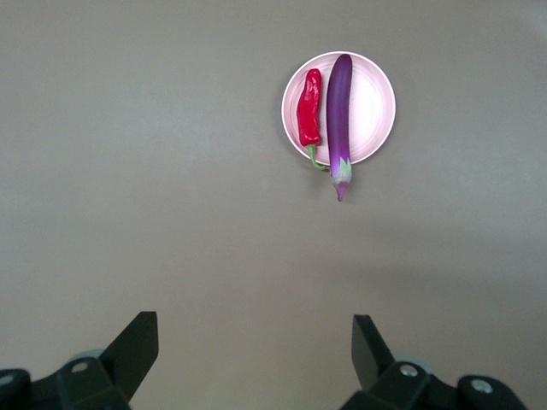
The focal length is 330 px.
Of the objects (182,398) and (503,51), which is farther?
(182,398)

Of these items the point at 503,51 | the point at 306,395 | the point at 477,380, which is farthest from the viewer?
the point at 306,395

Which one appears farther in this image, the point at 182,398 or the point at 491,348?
the point at 182,398

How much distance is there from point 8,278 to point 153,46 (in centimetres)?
56.6

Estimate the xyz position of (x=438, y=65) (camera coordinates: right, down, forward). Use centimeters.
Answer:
(29.1, -25.6, 58.7)

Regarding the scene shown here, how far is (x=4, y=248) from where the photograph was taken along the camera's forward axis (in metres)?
0.683

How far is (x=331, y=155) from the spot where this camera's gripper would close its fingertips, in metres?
0.458

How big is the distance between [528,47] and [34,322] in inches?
43.01

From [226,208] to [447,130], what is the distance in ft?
1.418

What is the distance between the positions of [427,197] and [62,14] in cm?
76.8

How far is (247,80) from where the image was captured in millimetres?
614

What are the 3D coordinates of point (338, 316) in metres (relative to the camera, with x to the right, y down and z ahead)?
(0.123, 0.211, 0.648)

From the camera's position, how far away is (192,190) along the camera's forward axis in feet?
2.106

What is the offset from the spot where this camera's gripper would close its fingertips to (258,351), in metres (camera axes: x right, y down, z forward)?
(-0.025, 0.227, 0.503)

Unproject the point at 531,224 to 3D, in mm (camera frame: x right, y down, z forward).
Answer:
(468, 29, 602)

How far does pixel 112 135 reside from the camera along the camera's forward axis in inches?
25.27

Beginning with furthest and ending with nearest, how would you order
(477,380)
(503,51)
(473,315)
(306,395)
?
(306,395) > (473,315) > (503,51) > (477,380)

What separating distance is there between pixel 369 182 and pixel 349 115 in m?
0.128

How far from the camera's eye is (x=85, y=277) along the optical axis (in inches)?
26.67

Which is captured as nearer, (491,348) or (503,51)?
(503,51)

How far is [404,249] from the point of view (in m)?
0.625

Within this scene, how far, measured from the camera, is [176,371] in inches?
26.98

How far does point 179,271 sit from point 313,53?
48.9 centimetres

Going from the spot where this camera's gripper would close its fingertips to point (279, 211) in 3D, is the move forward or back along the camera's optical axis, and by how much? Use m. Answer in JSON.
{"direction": "forward", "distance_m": 0.470}

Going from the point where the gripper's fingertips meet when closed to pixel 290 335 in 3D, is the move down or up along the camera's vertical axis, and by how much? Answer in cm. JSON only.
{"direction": "down", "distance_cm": 19.0}

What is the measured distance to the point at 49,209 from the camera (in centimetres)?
66.7

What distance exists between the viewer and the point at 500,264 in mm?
613
